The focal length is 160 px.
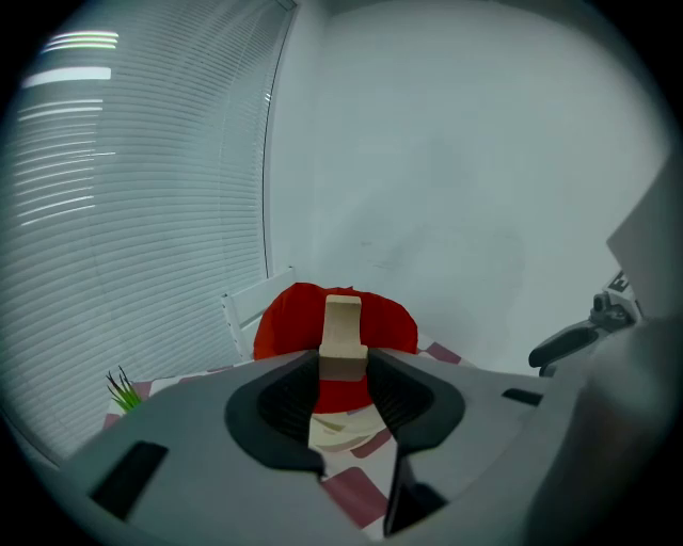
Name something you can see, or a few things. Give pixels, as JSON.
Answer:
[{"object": "upright beige block", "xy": [342, 337]}]

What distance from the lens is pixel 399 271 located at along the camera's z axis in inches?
27.82

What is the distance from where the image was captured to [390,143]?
1.849 ft

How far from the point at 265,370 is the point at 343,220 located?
0.753 metres

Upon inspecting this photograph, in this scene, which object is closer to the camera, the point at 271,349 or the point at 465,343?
the point at 271,349

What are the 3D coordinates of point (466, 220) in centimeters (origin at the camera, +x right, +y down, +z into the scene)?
(49.3, -20.8, 52.9)

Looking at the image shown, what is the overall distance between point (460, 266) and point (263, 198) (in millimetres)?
831

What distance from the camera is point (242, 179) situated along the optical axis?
46.4 centimetres

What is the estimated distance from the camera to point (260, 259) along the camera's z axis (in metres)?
0.605

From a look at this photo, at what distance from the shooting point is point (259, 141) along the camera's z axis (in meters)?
0.465

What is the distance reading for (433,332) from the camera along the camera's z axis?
0.708 m

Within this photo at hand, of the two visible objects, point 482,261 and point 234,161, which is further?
point 482,261

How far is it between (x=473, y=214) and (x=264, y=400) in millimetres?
766

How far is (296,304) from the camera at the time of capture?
22.4 cm

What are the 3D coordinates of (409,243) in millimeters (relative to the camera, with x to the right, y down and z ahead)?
(288, -125, 657)

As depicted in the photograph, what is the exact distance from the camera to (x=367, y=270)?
77.0 centimetres

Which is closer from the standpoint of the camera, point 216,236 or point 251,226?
point 216,236
